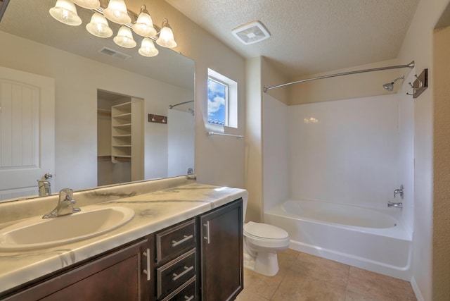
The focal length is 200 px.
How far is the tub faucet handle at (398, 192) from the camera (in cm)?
233.8
